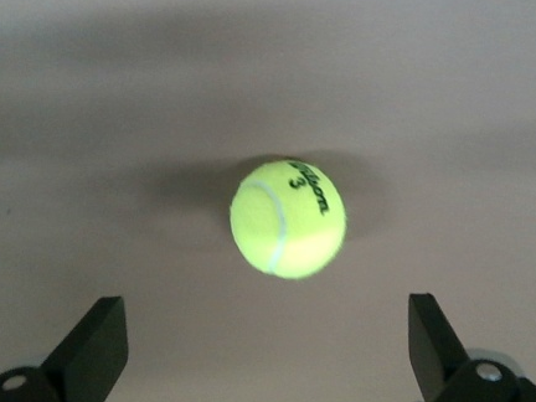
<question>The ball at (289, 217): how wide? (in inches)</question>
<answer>Approximately 2.5in.</answer>
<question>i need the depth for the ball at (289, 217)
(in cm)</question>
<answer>Its depth is about 25.4cm.</answer>
